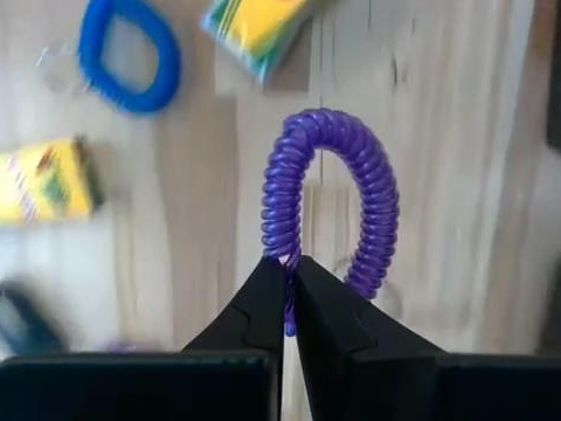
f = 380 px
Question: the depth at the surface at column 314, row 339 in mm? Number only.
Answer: 78

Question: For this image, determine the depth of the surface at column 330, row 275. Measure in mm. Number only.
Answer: 93

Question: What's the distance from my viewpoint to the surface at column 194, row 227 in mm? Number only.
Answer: 195

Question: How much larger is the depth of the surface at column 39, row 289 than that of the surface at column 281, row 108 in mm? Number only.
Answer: 34

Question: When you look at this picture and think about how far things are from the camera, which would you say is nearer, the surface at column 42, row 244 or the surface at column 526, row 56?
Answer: surface at column 526, row 56

